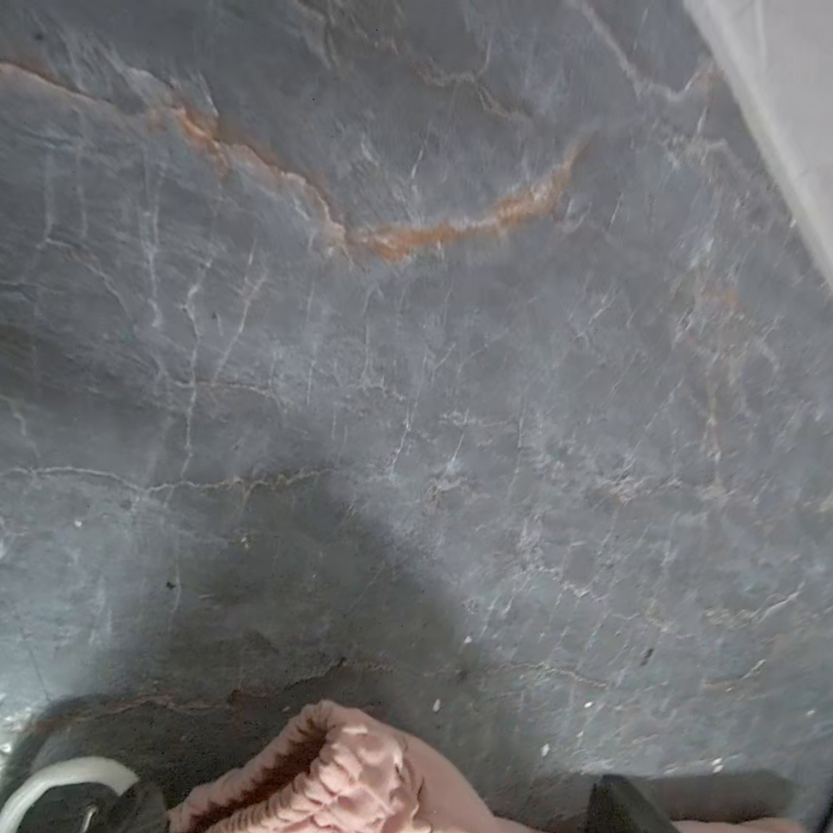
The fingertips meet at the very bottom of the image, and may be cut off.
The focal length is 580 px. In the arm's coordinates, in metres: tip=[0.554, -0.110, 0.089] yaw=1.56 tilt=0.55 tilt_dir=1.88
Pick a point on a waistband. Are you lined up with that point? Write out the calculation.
Waistband: at (270, 821)
Where the gripper would land: (235, 622)
Gap right in the image ≈ -0.005 m (measured in the arm's xy plane; from this camera angle, the point appears right of the landing spot)
Gap up in the image ≈ -0.033 m
Image right, in the arm's axes = (cos(yaw), sin(yaw)) = (cos(1.56), sin(1.56)) = (0.011, 1.000)
Image up, in the arm's axes = (-sin(yaw), cos(yaw)) = (-1.000, 0.011)
Move = gap right × image right + gap up × image up = -0.005 × (0.011, 1.000) + (-0.033) × (-1.000, 0.011) = (0.033, -0.005) m
Target = tip + move = (0.554, -0.110) + (0.033, -0.005) = (0.587, -0.115) m
Distance to move = √(0.033² + (-0.005)²) = 0.033 m
Lined up (within 0.02 m)? 0.033 ≥ 0.02, so no
